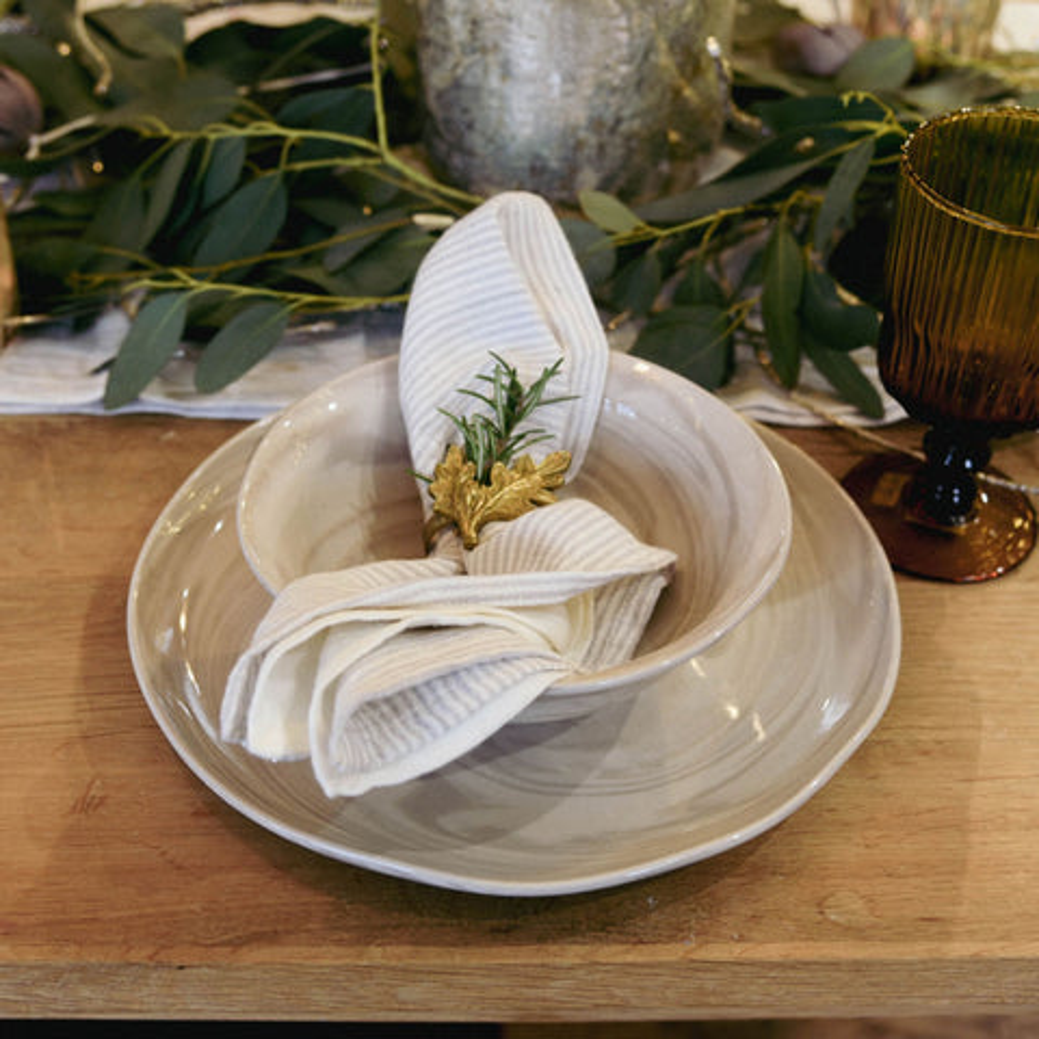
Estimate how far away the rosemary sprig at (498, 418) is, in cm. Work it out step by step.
Edges: (457, 435), (563, 359)
Real size ≈ 5.2 cm
Apparent size = sqrt((563 - 457)^2 + (435 - 359)^2) = 130 px
Focal length ≈ 1210 px
Depth = focal length * real size / apparent size = 1210 * 5.2 / 130 = 48.4 cm
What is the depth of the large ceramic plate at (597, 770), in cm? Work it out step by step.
Edges: (126, 650), (899, 654)
Real size ≈ 26.6 cm
Apparent size = sqrt((899 - 126)^2 + (654 - 650)^2) = 773 px
Depth = focal length * real size / apparent size = 1210 * 26.6 / 773 = 41.6 cm
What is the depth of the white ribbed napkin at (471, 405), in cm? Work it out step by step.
Edges: (455, 222), (455, 761)
Real size ≈ 17.4 cm
Apparent size = 761 - 222 = 539 px
Depth = focal length * real size / apparent size = 1210 * 17.4 / 539 = 39.1 cm
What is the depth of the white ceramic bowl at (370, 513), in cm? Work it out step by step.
Edges: (237, 537), (791, 537)
Real size ≈ 21.8 cm
Apparent size = 791 - 237 = 554 px
Depth = focal length * real size / apparent size = 1210 * 21.8 / 554 = 47.6 cm
